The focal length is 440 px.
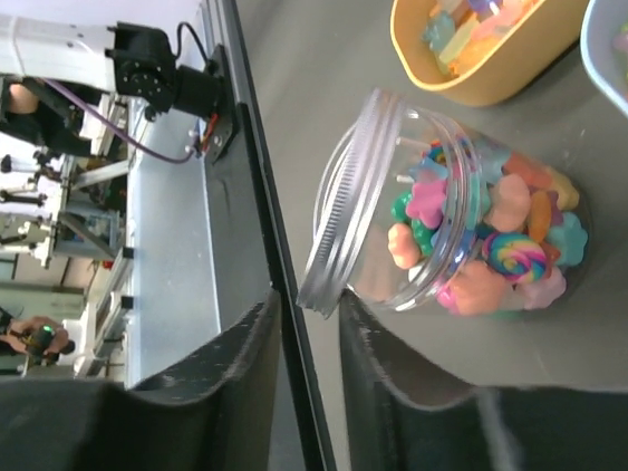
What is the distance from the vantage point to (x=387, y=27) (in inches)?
13.67

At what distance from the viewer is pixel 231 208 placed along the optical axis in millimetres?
547

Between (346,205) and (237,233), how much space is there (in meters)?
0.396

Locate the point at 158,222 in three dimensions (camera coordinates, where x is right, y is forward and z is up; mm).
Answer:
(-298, 844, 25)

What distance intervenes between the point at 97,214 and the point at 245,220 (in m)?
3.508

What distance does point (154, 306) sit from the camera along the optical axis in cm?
78.2

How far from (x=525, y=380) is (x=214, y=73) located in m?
0.600

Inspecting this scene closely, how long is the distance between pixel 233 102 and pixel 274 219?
0.214m

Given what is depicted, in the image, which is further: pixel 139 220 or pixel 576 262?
pixel 139 220

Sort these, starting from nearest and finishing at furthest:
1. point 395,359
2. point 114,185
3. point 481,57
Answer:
point 395,359
point 481,57
point 114,185

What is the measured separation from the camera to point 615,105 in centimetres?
19.8

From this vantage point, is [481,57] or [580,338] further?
[481,57]

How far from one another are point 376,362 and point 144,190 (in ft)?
3.252

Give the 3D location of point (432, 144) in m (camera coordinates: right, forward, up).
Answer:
(0.050, 0.186, 0.039)

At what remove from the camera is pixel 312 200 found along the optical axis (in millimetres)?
402

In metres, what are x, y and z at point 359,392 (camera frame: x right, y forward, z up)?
(0.010, 0.093, -0.034)

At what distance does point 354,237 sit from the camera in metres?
0.142

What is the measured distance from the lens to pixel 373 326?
110 mm

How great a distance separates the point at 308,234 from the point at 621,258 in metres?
0.255

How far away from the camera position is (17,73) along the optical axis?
51.8 centimetres

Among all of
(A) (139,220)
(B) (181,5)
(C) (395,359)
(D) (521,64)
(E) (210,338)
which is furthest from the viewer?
(A) (139,220)

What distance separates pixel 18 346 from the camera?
0.928m
